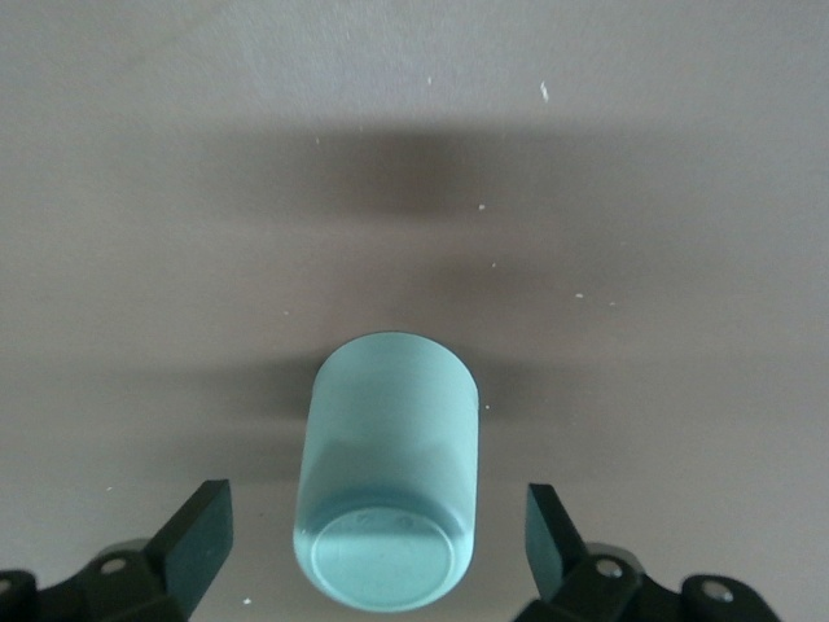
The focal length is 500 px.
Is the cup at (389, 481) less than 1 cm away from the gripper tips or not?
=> no
